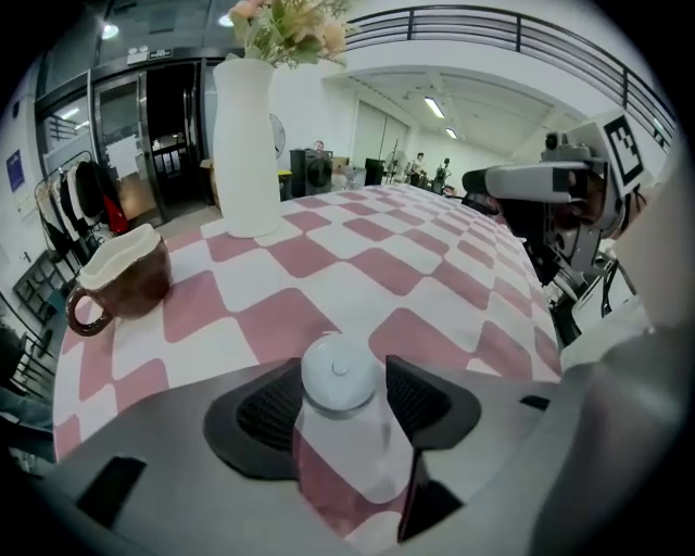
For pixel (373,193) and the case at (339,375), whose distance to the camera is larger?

Pixel (373,193) is the more distant one.

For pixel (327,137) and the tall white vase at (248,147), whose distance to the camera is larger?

Pixel (327,137) is the more distant one.

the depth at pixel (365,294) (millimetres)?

Approximately 164 millimetres.

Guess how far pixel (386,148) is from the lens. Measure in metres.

The camera is 3.995 metres from pixel (386,148).

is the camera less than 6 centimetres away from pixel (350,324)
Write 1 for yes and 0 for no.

0

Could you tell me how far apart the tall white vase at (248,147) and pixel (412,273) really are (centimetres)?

The distance is about 26.2 centimetres.

